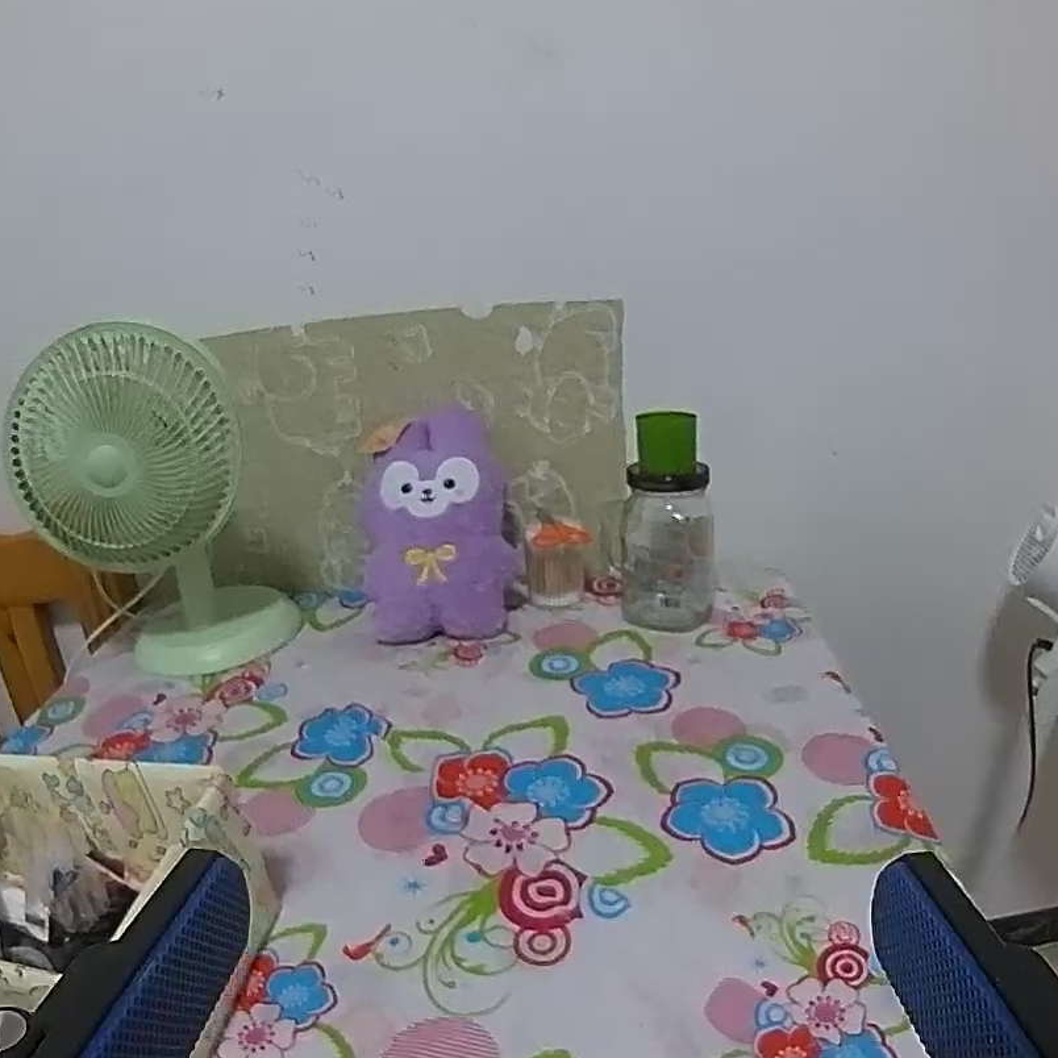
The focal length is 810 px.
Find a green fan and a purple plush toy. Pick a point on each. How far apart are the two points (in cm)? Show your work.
Green fan: pixel (121, 442), depth ≈ 55.3 cm
Purple plush toy: pixel (444, 567), depth ≈ 69.9 cm
Gap across the image ≈ 25.7 cm
Depth gap = 69.9 − 55.3 = 14.6 cm
Distance = √(gap across the image² + depth gap²) = √(25.7² + 14.6²) = 29.6 cm
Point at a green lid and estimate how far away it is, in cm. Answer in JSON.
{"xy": [663, 430], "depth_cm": 65.1}
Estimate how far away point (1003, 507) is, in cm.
81.5
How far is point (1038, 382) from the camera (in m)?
0.75
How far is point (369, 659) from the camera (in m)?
0.69
